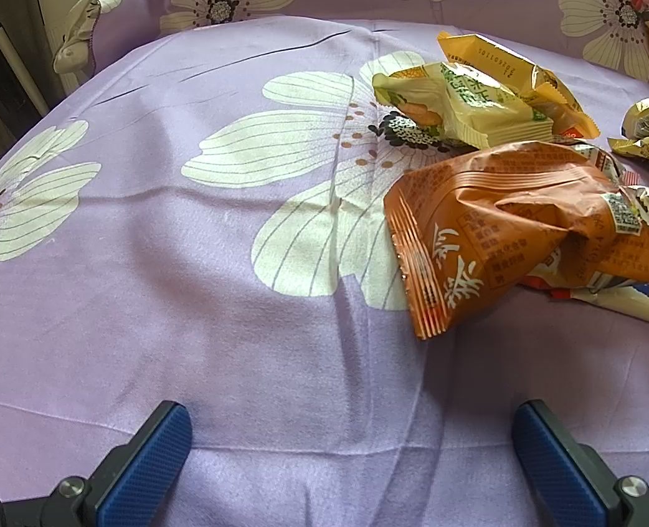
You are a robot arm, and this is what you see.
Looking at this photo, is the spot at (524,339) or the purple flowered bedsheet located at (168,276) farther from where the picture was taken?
The farther one is the purple flowered bedsheet located at (168,276).
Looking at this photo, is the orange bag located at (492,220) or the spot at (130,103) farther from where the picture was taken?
The farther one is the spot at (130,103).
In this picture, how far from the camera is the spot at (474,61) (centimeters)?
It's roughly 19.8 cm from the lens.
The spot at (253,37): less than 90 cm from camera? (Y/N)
Y
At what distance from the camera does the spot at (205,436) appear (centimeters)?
I'd estimate 9.9 cm.
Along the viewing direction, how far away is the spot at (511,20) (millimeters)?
390 mm.
